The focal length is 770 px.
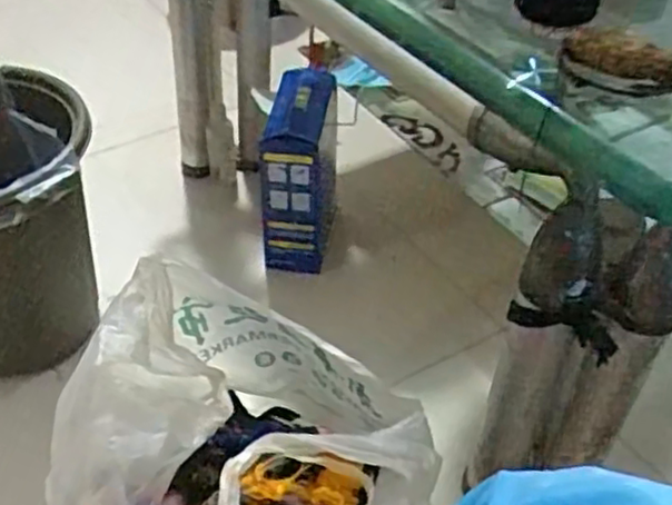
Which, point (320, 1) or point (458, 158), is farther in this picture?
point (458, 158)

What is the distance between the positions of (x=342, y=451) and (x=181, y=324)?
301 millimetres

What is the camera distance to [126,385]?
0.565 meters

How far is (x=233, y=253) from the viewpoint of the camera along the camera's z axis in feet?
3.272

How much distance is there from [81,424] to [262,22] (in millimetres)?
624

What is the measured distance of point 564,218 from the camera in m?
0.524

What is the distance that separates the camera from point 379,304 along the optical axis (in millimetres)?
949

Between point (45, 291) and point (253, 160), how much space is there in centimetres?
37.7

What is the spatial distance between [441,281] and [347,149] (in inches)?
12.93

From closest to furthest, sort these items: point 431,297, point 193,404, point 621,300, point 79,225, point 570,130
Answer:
1. point 570,130
2. point 621,300
3. point 193,404
4. point 79,225
5. point 431,297

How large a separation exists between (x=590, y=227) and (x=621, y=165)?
0.182 ft

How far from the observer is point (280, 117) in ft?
3.022

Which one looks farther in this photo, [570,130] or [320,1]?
[320,1]

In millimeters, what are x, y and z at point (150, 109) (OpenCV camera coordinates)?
(-410, -316, 1675)

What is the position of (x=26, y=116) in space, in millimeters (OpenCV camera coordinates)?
(-325, -143, 784)

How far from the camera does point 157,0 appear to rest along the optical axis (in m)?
1.478

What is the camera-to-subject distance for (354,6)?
0.610 metres

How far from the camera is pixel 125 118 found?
5.688ft

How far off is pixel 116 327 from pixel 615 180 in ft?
1.226

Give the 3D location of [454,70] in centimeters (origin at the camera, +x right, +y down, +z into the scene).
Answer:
(8.0, -12.5, 54.0)

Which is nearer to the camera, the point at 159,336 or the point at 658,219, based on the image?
the point at 658,219

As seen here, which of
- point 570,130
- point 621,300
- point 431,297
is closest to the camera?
point 570,130

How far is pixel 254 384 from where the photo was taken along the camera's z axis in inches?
30.05
